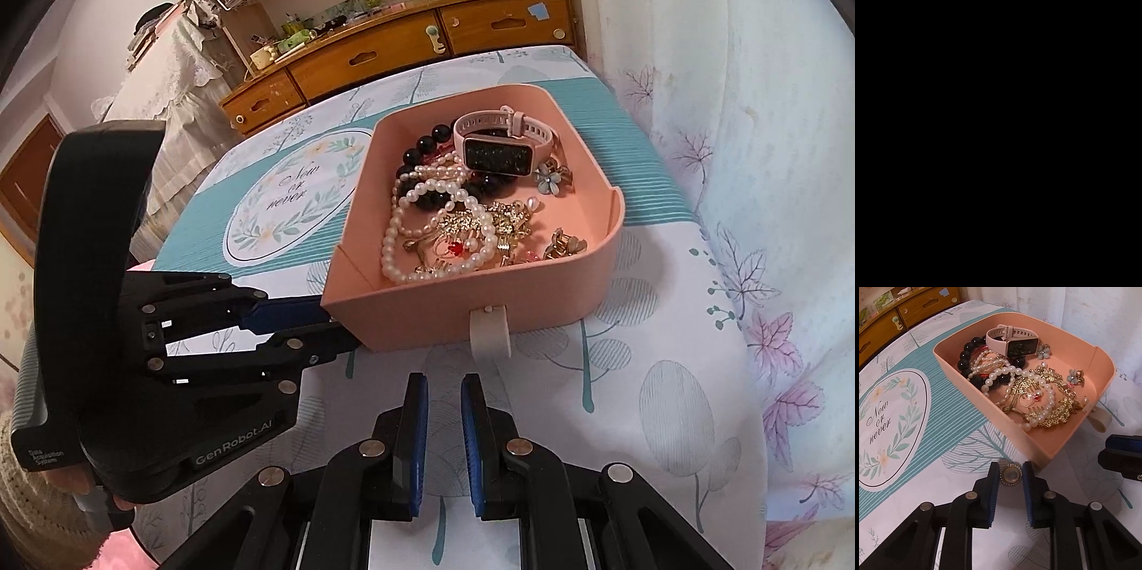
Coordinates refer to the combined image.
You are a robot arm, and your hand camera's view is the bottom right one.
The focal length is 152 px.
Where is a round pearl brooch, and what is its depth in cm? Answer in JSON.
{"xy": [1011, 475], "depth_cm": 12.5}
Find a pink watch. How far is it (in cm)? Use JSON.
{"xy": [1013, 343], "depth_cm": 14.9}
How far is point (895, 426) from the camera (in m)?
0.158
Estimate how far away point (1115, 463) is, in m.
0.092
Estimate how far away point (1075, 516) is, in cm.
6.4
